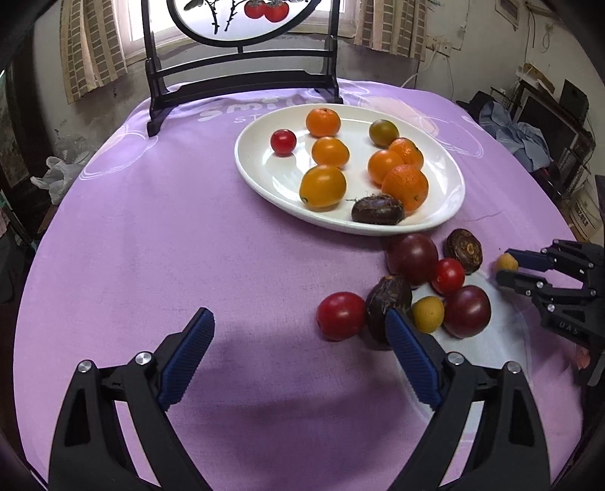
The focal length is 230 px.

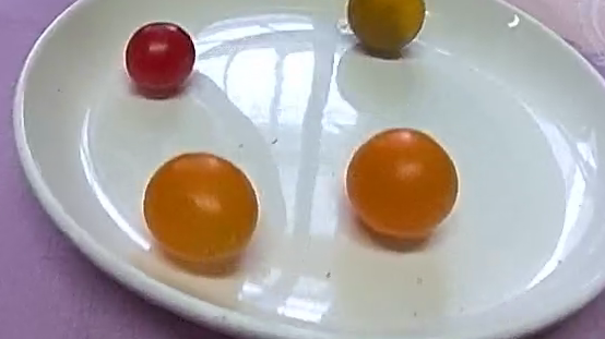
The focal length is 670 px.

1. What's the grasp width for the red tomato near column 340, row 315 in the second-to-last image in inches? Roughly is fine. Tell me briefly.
roughly 1in
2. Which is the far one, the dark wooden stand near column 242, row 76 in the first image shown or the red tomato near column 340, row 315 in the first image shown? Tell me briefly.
It would be the dark wooden stand.
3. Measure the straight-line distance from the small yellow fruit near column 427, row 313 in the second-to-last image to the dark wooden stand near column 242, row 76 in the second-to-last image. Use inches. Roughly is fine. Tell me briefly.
I get 19in.
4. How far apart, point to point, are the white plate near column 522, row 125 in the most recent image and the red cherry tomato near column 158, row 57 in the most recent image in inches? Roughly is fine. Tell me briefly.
It comes to 7in.
